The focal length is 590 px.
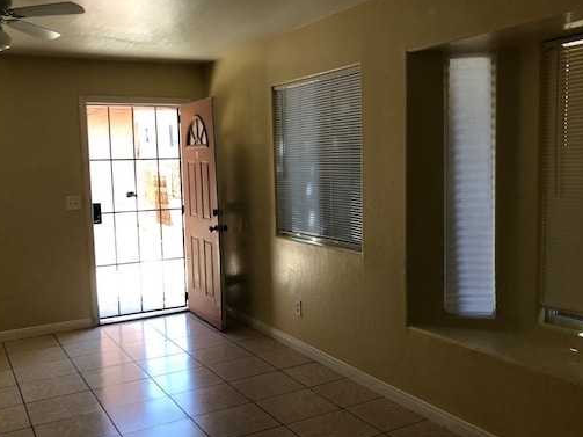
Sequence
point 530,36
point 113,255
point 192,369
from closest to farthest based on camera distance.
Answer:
point 530,36 → point 192,369 → point 113,255

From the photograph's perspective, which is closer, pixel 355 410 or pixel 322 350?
pixel 355 410

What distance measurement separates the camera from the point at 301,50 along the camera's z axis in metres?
4.11

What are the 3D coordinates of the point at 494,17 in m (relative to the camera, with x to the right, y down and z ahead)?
(0.90, -0.89, 2.64)

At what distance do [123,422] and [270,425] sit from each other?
834 mm

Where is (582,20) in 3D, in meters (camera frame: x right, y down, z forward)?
(1.19, -0.81, 2.42)

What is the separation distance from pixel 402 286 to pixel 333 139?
1.17m

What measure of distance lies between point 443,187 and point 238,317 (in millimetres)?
2692

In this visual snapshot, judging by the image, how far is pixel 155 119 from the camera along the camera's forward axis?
661cm

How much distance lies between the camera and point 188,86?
566cm

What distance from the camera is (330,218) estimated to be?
404 centimetres

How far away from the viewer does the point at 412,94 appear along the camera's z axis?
318 centimetres

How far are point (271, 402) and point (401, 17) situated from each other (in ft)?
7.54

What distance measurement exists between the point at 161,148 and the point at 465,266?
14.0 feet

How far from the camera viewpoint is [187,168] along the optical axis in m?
5.53

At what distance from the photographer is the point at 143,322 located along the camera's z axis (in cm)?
538

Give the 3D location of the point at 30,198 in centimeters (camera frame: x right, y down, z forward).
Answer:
(-219, -16, 501)

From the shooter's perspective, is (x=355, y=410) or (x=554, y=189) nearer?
(x=554, y=189)

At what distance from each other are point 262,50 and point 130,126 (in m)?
2.56

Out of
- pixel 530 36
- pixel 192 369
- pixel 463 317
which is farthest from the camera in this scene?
pixel 192 369

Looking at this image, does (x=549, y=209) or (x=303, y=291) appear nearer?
(x=549, y=209)

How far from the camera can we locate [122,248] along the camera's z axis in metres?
6.91

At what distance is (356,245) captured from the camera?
149 inches
